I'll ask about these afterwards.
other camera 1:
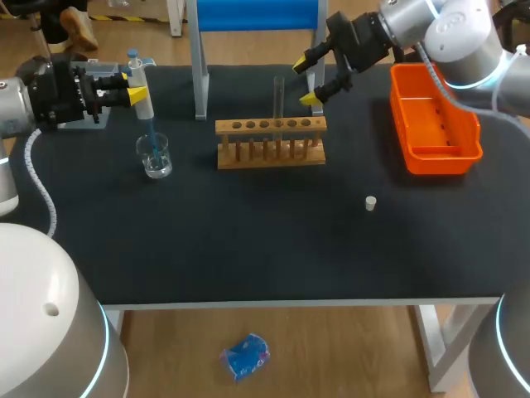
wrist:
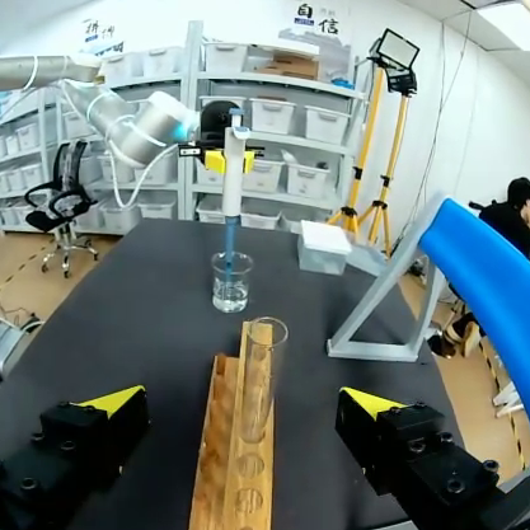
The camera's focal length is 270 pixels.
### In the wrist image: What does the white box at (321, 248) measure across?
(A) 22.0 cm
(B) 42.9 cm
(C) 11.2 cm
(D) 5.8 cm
(C) 11.2 cm

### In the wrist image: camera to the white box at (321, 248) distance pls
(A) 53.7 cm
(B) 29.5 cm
(A) 53.7 cm

